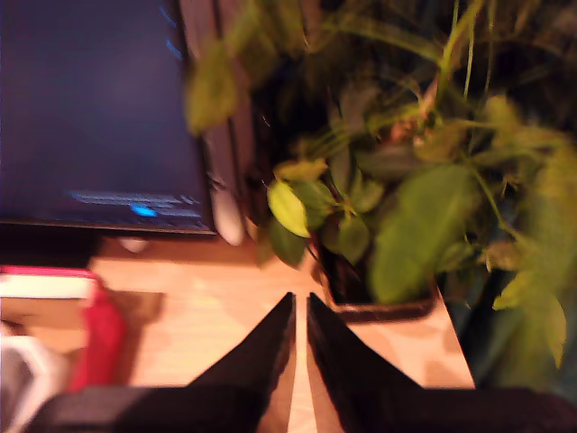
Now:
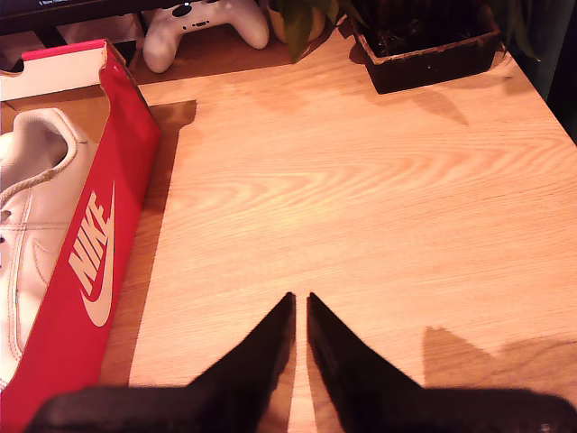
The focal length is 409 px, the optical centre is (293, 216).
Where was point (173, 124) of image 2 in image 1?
[140, 318]
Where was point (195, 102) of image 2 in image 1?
[164, 296]
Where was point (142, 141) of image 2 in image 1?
[109, 353]
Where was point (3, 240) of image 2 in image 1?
out of view
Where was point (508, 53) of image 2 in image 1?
[442, 303]
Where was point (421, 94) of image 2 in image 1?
[369, 334]
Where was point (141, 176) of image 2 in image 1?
hidden
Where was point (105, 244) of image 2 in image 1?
out of view
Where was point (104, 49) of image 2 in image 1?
[91, 282]
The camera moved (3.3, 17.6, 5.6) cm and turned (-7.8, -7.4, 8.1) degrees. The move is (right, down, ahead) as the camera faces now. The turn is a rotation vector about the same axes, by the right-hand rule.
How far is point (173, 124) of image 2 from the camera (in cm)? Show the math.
Match in image 1: (140, 318)
Lens distortion: small
Without the rotation = (140, 318) rotated by (7.8, 7.4, -8.1) degrees = (212, 273)
Disparity in y = 273 - 124 = 149 px
Pixels from centre = 273 - 216 = 57 px
Depth = (focal length * move down - pixels from centre * move ahead) / disparity = (409 * 17.6 - 57 * 5.6) / 149 = (7198.4 - 319.2) / 149 = 6879.2 / 149 = 46.2 cm
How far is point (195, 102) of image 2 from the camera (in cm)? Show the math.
Match in image 1: (164, 296)
Lens distortion: small
Without the rotation = (164, 296) rotated by (7.8, 7.4, -8.1) degrees = (230, 251)
Disparity in y = 251 - 102 = 149 px
Pixels from centre = 251 - 216 = 35 px
Depth = (focal length * move down - pixels from centre * move ahead) / disparity = (409 * 17.6 - 35 * 5.6) / 149 = (7198.4 - 196) / 149 = 7002.4 / 149 = 47.0 cm
